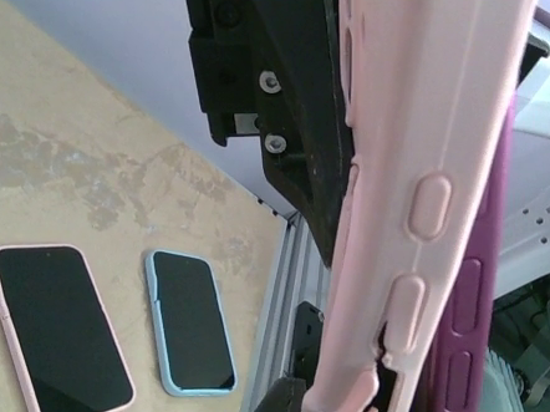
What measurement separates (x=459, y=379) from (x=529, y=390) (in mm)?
2033

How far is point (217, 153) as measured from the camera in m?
0.743

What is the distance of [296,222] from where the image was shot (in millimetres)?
777

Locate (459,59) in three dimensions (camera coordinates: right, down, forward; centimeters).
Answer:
(1.7, -1.4, 4.5)

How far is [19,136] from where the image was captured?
494mm

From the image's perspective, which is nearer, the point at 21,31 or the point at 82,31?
the point at 21,31

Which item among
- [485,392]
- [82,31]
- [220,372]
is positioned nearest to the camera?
[220,372]

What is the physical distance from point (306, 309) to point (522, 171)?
395 millimetres

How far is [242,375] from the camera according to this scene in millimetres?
489

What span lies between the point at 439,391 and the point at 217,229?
0.550m

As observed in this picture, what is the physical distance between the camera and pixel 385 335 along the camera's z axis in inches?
2.30

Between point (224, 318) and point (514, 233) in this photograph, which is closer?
point (514, 233)

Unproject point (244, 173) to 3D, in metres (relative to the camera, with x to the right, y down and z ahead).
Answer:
(-0.045, -0.049, 0.756)

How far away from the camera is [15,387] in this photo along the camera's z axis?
348 millimetres

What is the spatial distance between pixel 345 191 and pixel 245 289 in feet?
1.608

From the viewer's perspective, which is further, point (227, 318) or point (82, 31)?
point (82, 31)

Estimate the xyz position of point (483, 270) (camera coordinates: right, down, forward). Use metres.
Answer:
(0.028, 0.009, 0.062)

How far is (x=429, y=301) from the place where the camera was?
5.5 cm

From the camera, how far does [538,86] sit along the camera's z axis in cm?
26.3

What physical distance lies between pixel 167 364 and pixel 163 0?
0.463m

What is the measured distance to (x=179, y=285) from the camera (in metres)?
0.493

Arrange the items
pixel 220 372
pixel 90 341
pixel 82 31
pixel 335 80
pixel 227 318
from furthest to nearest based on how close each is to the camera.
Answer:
pixel 82 31
pixel 227 318
pixel 220 372
pixel 90 341
pixel 335 80

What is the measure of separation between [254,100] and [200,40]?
26mm
